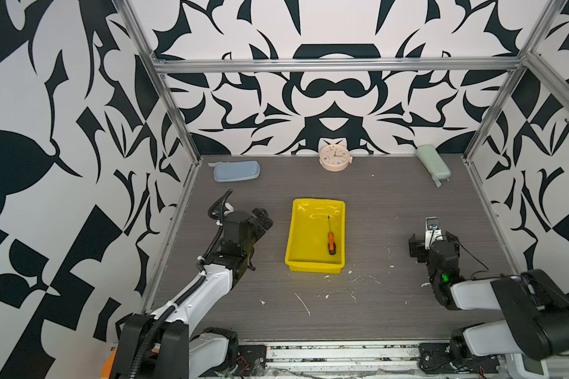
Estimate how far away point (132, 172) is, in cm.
87.2
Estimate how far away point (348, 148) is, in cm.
125.0
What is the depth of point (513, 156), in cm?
101.2
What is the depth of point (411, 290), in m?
0.875
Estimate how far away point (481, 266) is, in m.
0.774
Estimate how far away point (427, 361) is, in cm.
74.4
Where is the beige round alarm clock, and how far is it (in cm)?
(334, 158), 119.9 cm
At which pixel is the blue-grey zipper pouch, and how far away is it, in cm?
(223, 171), 115.2 cm
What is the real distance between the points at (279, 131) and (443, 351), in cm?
92.1
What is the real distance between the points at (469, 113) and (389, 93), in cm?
34.2
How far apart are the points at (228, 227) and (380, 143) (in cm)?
79.8
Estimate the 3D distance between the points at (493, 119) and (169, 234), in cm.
129.0
